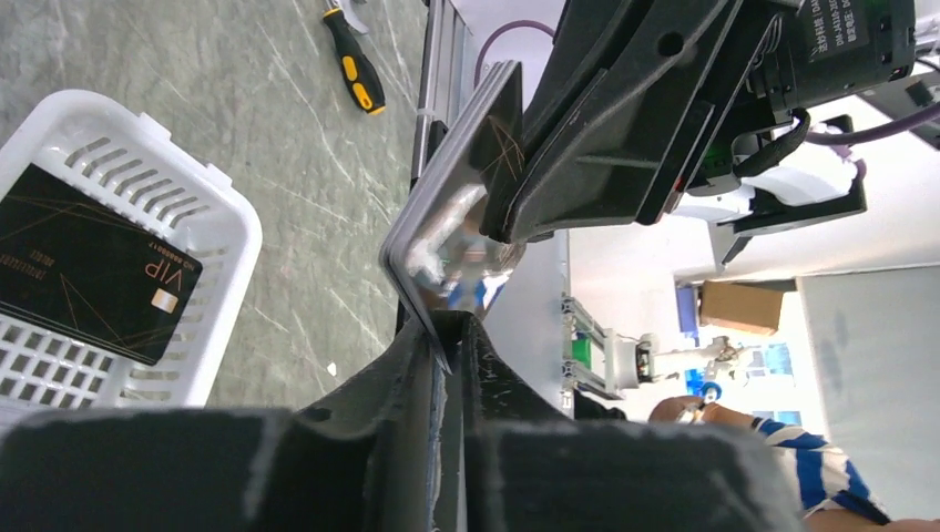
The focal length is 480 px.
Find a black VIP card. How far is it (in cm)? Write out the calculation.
Position in the image: (95, 279)
Edge pixels: (55, 330), (113, 213)
Size in the image = sqrt((113 - 55)^2 + (330 - 213)^2) = 131 px
Real size ≈ 5.5 cm
Depth = focal length * real size / size in the image = 480 * 5.5 / 131 = 20.2 cm
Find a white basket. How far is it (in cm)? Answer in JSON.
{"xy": [105, 149], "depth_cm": 20.8}
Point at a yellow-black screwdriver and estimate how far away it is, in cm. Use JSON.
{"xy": [364, 85], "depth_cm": 39.6}
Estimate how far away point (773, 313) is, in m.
2.257
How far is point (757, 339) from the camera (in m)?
2.391
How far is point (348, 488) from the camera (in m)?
0.048
